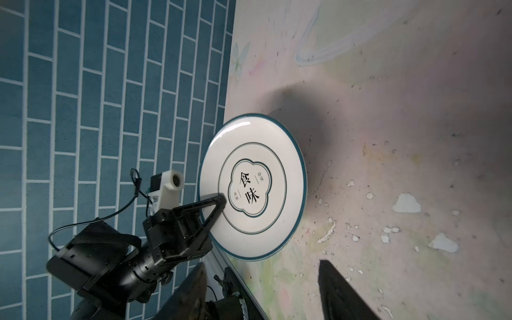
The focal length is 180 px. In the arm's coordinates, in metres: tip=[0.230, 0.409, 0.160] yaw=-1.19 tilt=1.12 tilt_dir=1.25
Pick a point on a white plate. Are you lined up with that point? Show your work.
White plate: pixel (253, 168)
Spot straight below the gripper: (391, 236)
Gap right in the picture ≈ -0.131 m
Gap up in the picture ≈ 0.071 m
Picture right, in the arm's axes = (cos(yaw), sin(yaw)) = (cos(-1.19), sin(-1.19)) = (0.372, -0.928)
Picture up, in the arm's axes = (-sin(yaw), cos(yaw)) = (0.928, 0.372)
Move = gap right · picture right + gap up · picture up = -0.131 · (0.372, -0.928) + 0.071 · (0.928, 0.372) = (0.017, 0.148) m
Target = tip + move = (0.230, 0.409) + (0.017, 0.148) = (0.247, 0.557) m
Distance to move = √(0.017² + 0.148²) = 0.149 m
Lined up (within 0.02 m)? 0.149 ≥ 0.02, so no
